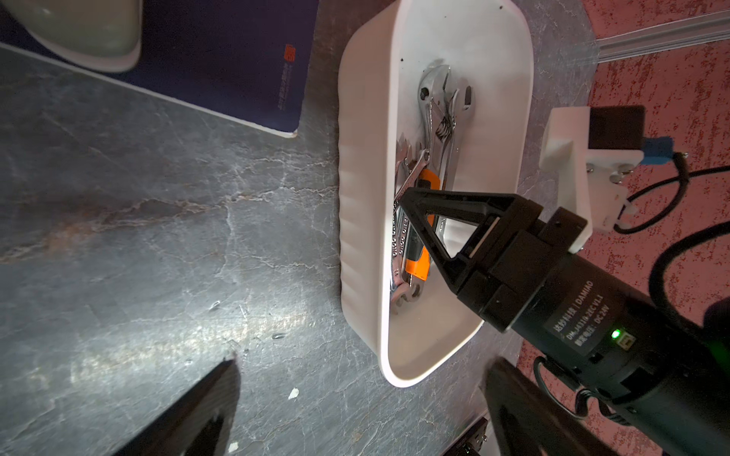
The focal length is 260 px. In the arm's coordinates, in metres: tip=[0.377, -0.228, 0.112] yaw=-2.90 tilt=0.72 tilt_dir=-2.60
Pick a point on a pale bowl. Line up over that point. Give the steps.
Pale bowl: pixel (87, 31)
Going straight down, the gripper lands at: (265, 275)
Gap right in the image ~ -0.056 m
Gap up in the image ~ 0.104 m
Image right, in the arm's axes = (cos(yaw), sin(yaw)) = (cos(-2.90), sin(-2.90)) = (-0.971, -0.239)
Image up, in the arm's axes = (-sin(yaw), cos(yaw)) = (0.239, -0.971)
Move = gap right * image right + gap up * image up = -0.056 * (-0.971, -0.239) + 0.104 * (0.239, -0.971) = (0.079, -0.088) m
Goal = tip + move = (0.377, -0.228) + (0.079, -0.088) = (0.456, -0.316) m
Distance to move = sqrt(0.079**2 + (-0.088)**2) = 0.118 m
Lined up before moving (within 0.02 m)? 0.118 >= 0.02, so no
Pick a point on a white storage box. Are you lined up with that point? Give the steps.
White storage box: pixel (355, 198)
Going straight down, the gripper lands at: (265, 275)
Gap right in the image ~ 0.051 m
Gap up in the image ~ 0.046 m
Image right, in the arm's axes = (cos(yaw), sin(yaw)) = (cos(-2.90), sin(-2.90)) = (-0.971, -0.239)
Image up, in the arm's axes = (-sin(yaw), cos(yaw)) = (0.239, -0.971)
Move = gap right * image right + gap up * image up = 0.051 * (-0.971, -0.239) + 0.046 * (0.239, -0.971) = (-0.039, -0.057) m
Goal = tip + move = (0.377, -0.228) + (-0.039, -0.057) = (0.338, -0.285) m
Distance to move = sqrt((-0.039)**2 + (-0.057)**2) = 0.069 m
Lined up (within 0.02 m)? 0.069 >= 0.02, so no
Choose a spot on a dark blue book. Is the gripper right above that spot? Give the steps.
Dark blue book: pixel (220, 59)
Going straight down, the gripper lands at: (265, 275)
Gap right in the image ~ -0.013 m
Gap up in the image ~ 0.113 m
Image right, in the arm's axes = (cos(yaw), sin(yaw)) = (cos(-2.90), sin(-2.90)) = (-0.971, -0.239)
Image up, in the arm's axes = (-sin(yaw), cos(yaw)) = (0.239, -0.971)
Move = gap right * image right + gap up * image up = -0.013 * (-0.971, -0.239) + 0.113 * (0.239, -0.971) = (0.040, -0.107) m
Goal = tip + move = (0.377, -0.228) + (0.040, -0.107) = (0.417, -0.335) m
Distance to move = sqrt(0.040**2 + (-0.107)**2) = 0.114 m
Lined up (within 0.02 m)? 0.114 >= 0.02, so no
